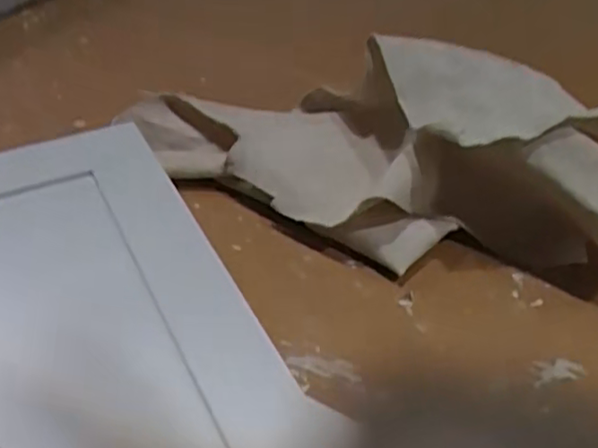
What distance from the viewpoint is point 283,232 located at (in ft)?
1.426

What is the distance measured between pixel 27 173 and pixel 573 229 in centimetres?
33.4

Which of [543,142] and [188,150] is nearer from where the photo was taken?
[543,142]

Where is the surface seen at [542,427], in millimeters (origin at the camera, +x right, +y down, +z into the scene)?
(126, 106, 347)

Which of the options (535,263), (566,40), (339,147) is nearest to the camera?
(535,263)

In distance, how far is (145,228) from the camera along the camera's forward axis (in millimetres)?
349

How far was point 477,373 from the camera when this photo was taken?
37.2 cm

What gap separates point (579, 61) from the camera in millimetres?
680

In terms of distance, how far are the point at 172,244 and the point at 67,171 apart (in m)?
0.092

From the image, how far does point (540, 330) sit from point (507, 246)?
64 millimetres

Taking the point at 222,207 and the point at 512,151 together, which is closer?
the point at 512,151

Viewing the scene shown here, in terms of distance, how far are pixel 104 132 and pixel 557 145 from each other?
0.890ft

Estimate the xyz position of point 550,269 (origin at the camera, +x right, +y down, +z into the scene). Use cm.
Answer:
(16.3, 3.0, 44.1)

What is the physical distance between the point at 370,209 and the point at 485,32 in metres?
0.230

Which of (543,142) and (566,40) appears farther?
(566,40)

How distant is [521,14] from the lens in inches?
22.42

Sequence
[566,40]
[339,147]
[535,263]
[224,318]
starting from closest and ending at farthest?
[224,318] → [535,263] → [339,147] → [566,40]

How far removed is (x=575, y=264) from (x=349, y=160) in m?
0.166

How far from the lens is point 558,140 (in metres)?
0.395

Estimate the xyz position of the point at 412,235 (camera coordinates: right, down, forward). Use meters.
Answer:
(0.073, 0.007, 0.428)

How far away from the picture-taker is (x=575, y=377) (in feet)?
1.231

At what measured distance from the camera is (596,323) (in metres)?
0.405

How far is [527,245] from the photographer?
43.4 cm
